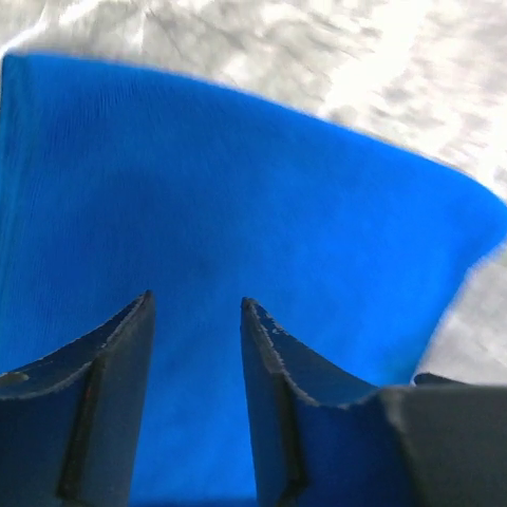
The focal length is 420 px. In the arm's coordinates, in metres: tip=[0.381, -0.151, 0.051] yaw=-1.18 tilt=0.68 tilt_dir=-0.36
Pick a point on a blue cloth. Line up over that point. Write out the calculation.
Blue cloth: at (204, 194)
Going straight down, the gripper lands at: (160, 268)
Gap right in the picture: about 0.019 m
Gap up in the picture: about 0.031 m
Picture right, in the arm's axes = (cos(yaw), sin(yaw)) = (cos(-1.18), sin(-1.18)) = (0.381, -0.925)
Picture up, in the arm's axes = (-sin(yaw), cos(yaw)) = (0.925, 0.381)
Move = gap right * picture right + gap up * picture up = 0.019 * (0.381, -0.925) + 0.031 * (0.925, 0.381) = (0.036, -0.006) m
New position = tip + move = (0.381, -0.151) + (0.036, -0.006) = (0.417, -0.157) m
Length of the move = sqrt(0.036^2 + (-0.006)^2) = 0.036 m
Lined up to begin with (within 0.02 m)? 0.036 >= 0.02, so no
